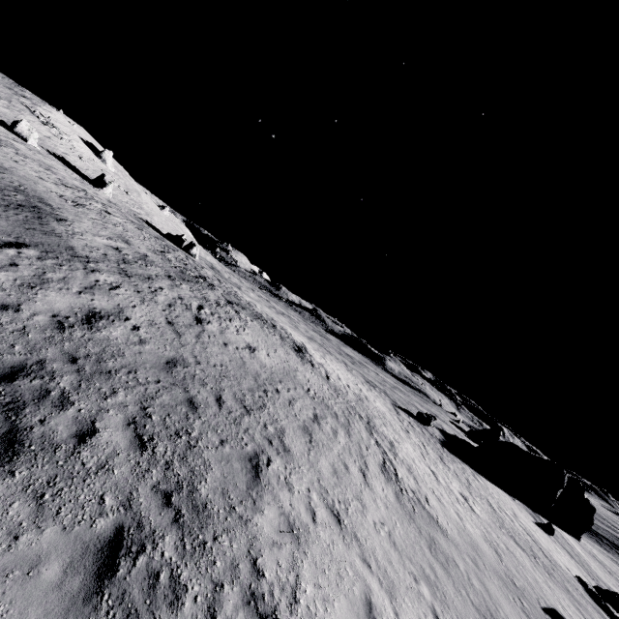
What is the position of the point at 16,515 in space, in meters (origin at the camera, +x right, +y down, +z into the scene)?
(-4.10, 2.89, 4.34)

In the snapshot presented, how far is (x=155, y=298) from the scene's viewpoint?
13.5 meters

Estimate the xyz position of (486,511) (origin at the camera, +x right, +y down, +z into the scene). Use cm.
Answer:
(1293, 1469, 2255)

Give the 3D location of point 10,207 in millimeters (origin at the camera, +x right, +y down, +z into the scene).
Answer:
(-11614, -3959, 12008)

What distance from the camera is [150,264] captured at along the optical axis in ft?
58.9

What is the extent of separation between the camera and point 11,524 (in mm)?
4219

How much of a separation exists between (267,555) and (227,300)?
1888 cm

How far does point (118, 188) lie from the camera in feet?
176

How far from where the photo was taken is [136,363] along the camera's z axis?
8.83 meters

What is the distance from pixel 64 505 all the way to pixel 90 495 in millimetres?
386

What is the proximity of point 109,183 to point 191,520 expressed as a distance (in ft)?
156

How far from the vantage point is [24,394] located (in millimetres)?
5969

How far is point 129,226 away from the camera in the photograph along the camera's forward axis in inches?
984

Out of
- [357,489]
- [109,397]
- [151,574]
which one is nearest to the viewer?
[151,574]

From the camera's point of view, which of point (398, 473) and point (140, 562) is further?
point (398, 473)

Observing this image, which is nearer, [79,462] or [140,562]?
[140,562]

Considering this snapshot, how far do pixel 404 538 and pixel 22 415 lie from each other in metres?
11.9

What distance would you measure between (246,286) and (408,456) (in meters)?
62.8

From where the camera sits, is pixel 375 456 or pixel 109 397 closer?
pixel 109 397

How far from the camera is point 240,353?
14469mm

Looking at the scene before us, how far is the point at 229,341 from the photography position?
48.7 ft

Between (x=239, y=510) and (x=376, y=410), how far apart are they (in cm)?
1988

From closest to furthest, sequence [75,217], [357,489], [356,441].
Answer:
[357,489] → [356,441] → [75,217]
